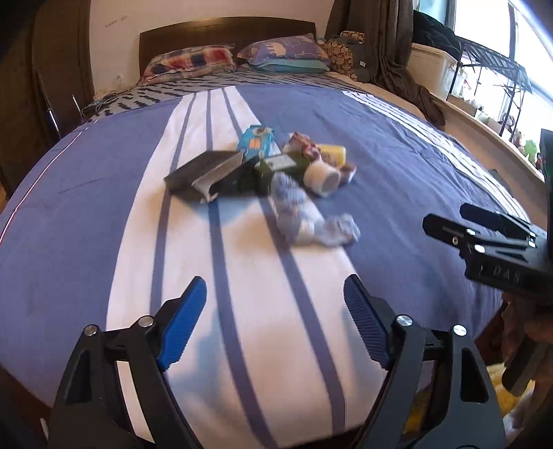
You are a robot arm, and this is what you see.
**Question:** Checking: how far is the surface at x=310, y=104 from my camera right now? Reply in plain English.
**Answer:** The surface at x=310, y=104 lies at roughly 50.6cm from the camera.

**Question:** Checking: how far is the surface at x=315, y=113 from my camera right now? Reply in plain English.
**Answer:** The surface at x=315, y=113 lies at roughly 44.6cm from the camera.

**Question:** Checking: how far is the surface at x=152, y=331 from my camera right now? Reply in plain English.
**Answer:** The surface at x=152, y=331 lies at roughly 6.2cm from the camera.

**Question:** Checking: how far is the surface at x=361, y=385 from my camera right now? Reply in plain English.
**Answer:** The surface at x=361, y=385 lies at roughly 10.2cm from the camera.

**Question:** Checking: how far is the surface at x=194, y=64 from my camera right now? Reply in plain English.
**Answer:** The surface at x=194, y=64 lies at roughly 100.2cm from the camera.

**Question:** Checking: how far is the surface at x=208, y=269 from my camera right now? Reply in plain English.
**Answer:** The surface at x=208, y=269 lies at roughly 15.5cm from the camera.

